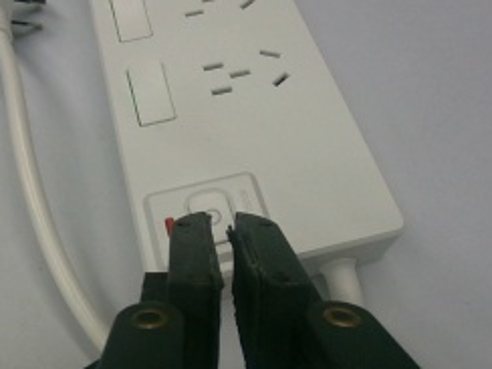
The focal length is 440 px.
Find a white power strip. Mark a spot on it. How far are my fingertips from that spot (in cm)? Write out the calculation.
Where the fingertips would meet: at (217, 249), depth ~ 11.2 cm
White power strip: at (240, 142), depth ~ 15.5 cm
Forward = object depth - fingertip depth = 15.5 - 11.2 = 4.3 cm
Right of the fingertips ~ 1.2 cm
Down from the fingertips ~ -3.5 cm
Straight-line distance = sqrt(forward**2 + right**2 + down**2) = sqrt(4.3**2 + 1.2**2 + (-3.5)**2) = 5.7 cm
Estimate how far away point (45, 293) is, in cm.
16.0
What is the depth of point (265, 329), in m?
0.08
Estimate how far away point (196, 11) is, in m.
0.19
